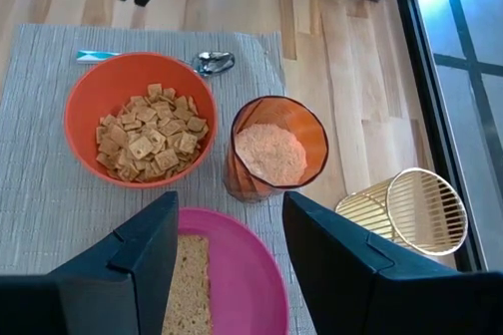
Is the spoon seen at column 211, row 64 on the gripper's line, within 0.8 centimetres? (Y/N)

N

gripper to the plate seen at column 248, row 294 move?? left right up down fwd back
Answer in a sentence.

For the tool tip to get to the plate seen at column 248, row 294, move it 3.1 centimetres right, 19.8 centimetres down and 16.8 centimetres forward.

How far should I advance the hand so its fingertips are level with the spoon seen at column 211, row 64? Answer in a sentence.

Along the tool axis, the spoon seen at column 211, row 64 sits beyond the tool tip by 36.1 centimetres.

